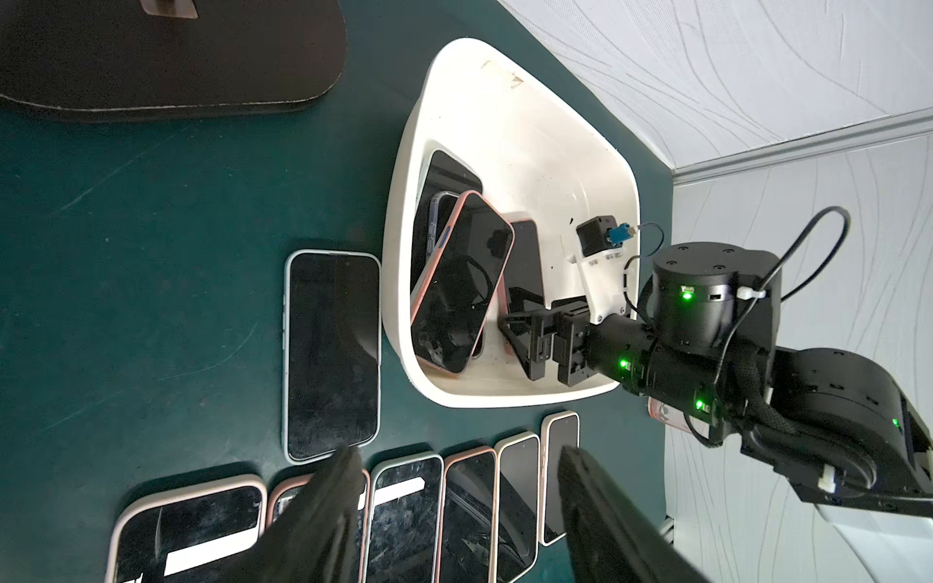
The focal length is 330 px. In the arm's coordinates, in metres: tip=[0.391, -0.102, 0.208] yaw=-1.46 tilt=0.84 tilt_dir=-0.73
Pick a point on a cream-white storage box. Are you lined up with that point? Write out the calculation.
Cream-white storage box: pixel (505, 151)
Where the gripper would land, going straight down: (462, 467)
Gap right in the image ≈ 0.213 m
Gap up in the image ≈ 0.207 m
Image right, in the arm's axes = (cos(yaw), sin(yaw)) = (cos(-1.46), sin(-1.46)) = (0.111, -0.994)
Image up, in the arm's axes = (-sin(yaw), cos(yaw)) = (0.994, 0.111)
Move = gap right * image right + gap up * image up = 0.213 * (0.111, -0.994) + 0.207 * (0.994, 0.111) = (0.229, -0.189) m
Target = tip + move = (0.391, -0.102) + (0.229, -0.189) = (0.620, -0.291) m
Length of the move = sqrt(0.229^2 + (-0.189)^2) = 0.297 m
Lined up (within 0.02 m)? 0.297 >= 0.02, so no
